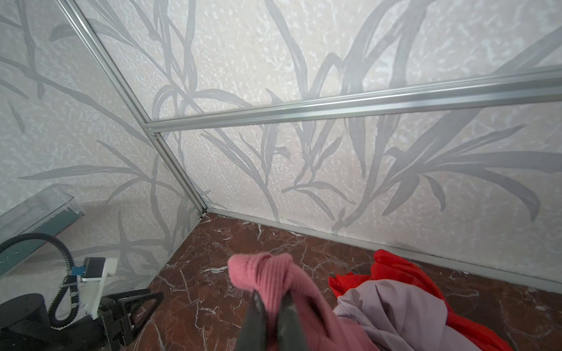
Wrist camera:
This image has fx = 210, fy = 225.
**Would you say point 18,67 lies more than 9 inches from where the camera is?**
yep

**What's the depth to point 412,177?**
~45.8 centimeters

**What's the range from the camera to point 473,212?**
~44.8 centimeters

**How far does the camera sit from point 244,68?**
~46.0 centimeters

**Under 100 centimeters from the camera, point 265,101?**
yep

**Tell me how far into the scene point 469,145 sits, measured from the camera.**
~37.8 centimeters

